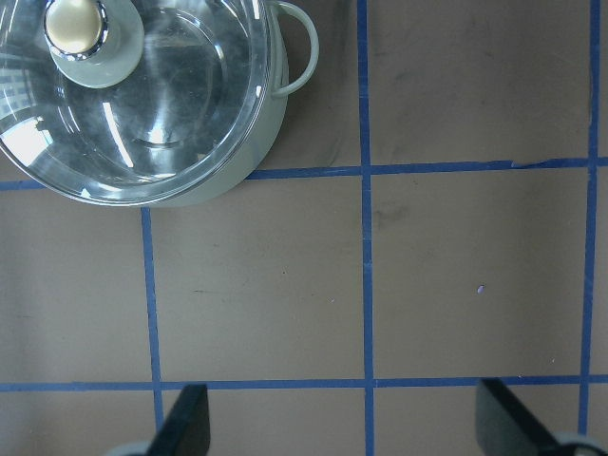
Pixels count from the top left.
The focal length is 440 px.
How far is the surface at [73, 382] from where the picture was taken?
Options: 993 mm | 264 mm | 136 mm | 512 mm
512 mm
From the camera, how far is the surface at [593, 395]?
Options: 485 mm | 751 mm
485 mm
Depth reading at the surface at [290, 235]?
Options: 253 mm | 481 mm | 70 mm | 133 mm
481 mm
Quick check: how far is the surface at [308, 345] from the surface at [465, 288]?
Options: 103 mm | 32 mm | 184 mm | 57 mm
184 mm
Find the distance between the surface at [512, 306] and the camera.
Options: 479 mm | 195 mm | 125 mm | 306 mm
479 mm
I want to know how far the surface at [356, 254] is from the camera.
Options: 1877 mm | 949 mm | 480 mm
480 mm
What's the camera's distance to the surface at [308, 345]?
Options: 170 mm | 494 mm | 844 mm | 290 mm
494 mm
